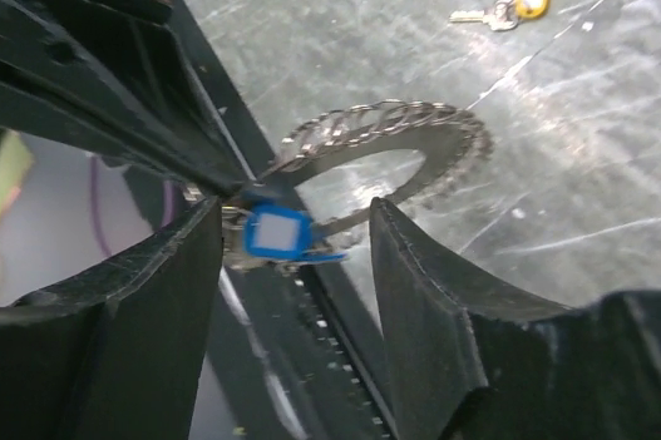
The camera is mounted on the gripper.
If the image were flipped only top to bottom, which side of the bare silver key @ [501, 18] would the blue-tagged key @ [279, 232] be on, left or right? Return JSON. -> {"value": "left"}
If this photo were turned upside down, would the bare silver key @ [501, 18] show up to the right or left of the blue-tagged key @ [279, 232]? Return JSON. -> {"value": "left"}
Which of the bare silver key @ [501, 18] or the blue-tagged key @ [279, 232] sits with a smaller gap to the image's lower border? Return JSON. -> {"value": "the blue-tagged key"}
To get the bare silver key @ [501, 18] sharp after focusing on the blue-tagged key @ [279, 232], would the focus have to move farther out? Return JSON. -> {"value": "yes"}
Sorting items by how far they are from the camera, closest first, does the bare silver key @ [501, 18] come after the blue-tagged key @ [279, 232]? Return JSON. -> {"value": "yes"}
